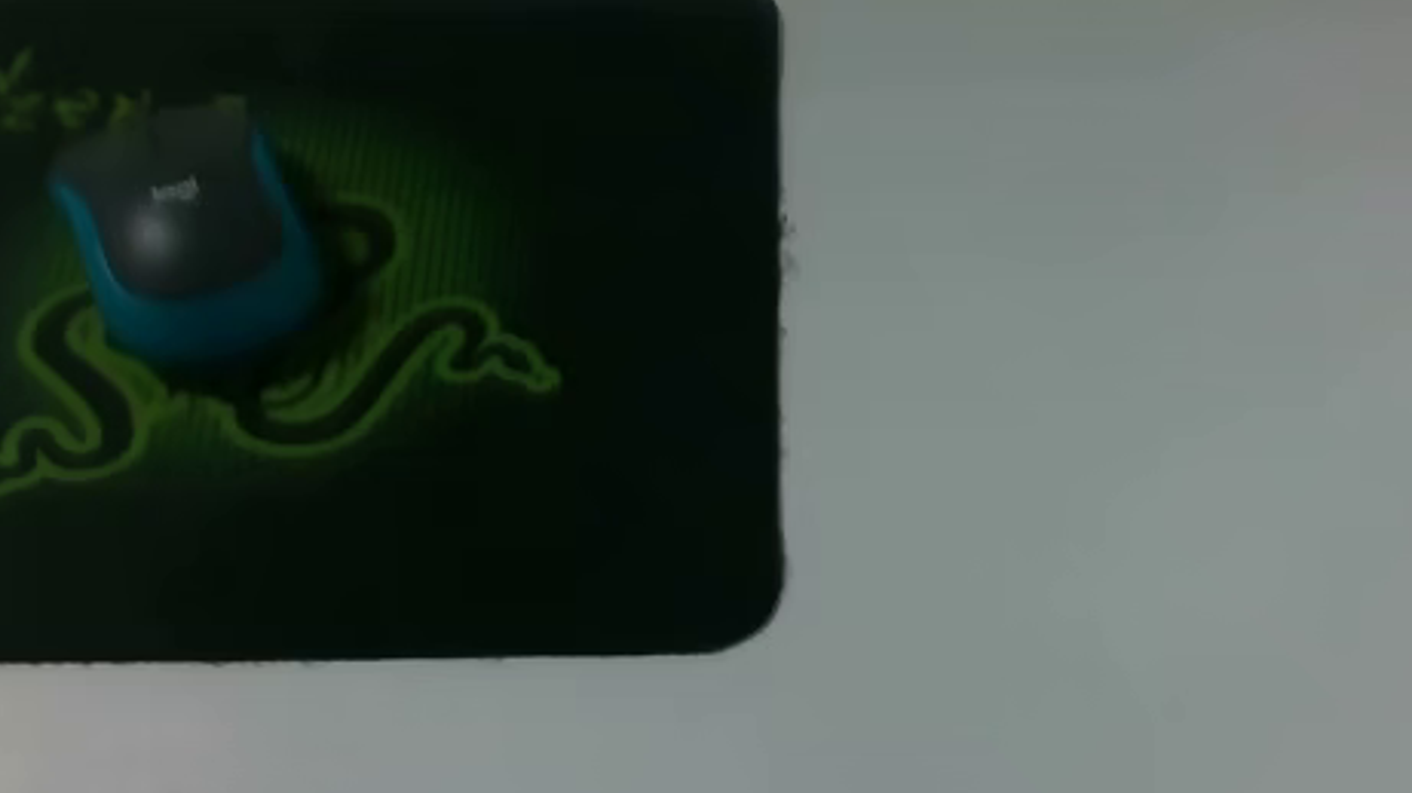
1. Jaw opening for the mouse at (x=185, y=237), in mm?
53 mm
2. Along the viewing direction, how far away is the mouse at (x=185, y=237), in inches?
17.8 in
